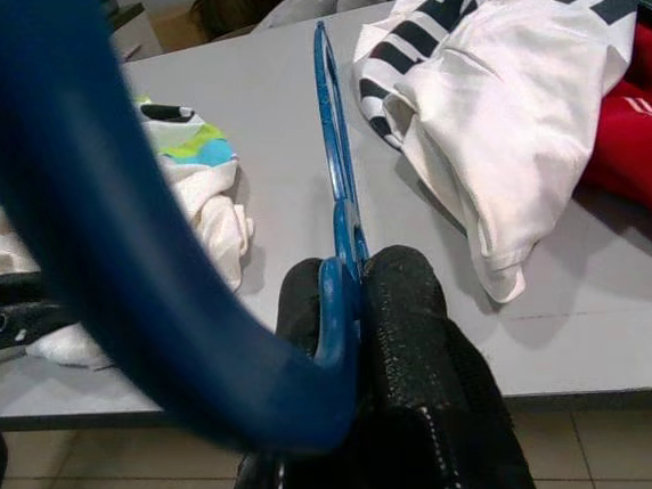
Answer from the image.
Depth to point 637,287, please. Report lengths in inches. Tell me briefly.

From where the picture was taken, point 637,287 is about 9.1 in away.

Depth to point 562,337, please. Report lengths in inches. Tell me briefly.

From where the picture was taken, point 562,337 is about 8.7 in away.

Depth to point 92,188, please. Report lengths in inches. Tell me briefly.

From where the picture was taken, point 92,188 is about 1.7 in away.

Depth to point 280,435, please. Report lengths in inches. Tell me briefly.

From where the picture was taken, point 280,435 is about 2.2 in away.

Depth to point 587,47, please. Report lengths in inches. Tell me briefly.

From where the picture was taken, point 587,47 is about 10.4 in away.

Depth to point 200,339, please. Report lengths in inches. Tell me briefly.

From where the picture was taken, point 200,339 is about 1.9 in away.

